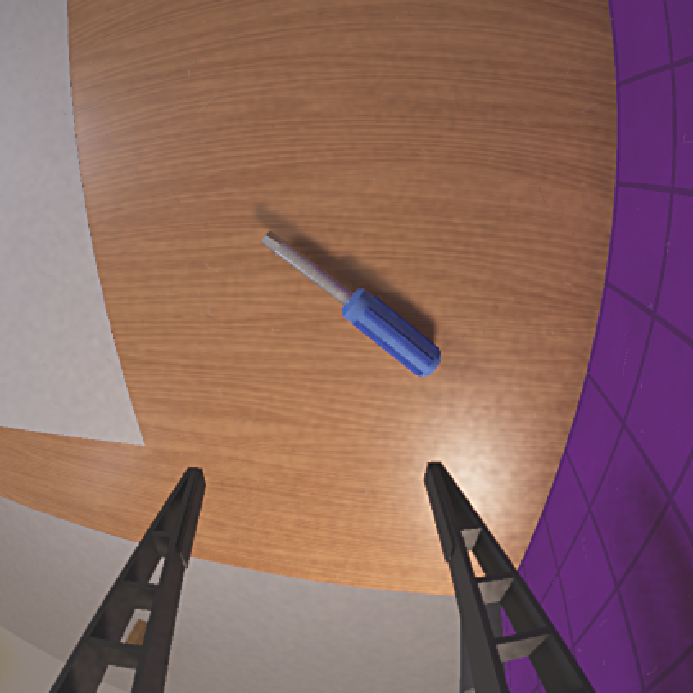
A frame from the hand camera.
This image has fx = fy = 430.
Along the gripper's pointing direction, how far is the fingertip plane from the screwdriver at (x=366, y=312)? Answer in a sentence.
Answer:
The gripper's remaining advance to be level with the screwdriver at (x=366, y=312) is 0.117 m.
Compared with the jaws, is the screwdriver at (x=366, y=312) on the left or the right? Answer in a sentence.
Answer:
Aligning the TCP with the screwdriver at (x=366, y=312) requires a shift to the right.
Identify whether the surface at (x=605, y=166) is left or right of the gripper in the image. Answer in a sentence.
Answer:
Measured against the claw, the surface at (x=605, y=166) lies right.
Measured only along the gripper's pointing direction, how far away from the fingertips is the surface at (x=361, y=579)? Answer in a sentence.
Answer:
The approach-axis offset between the TCP and the surface at (x=361, y=579) is 0.111 m.
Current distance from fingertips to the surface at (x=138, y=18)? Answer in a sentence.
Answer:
The distance separating the surface at (x=138, y=18) from the fingertips is 0.288 m.
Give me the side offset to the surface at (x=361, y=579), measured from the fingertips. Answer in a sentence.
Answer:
The left-right offset of the surface at (x=361, y=579) with respect to the end effector is 0.047 m to the right.
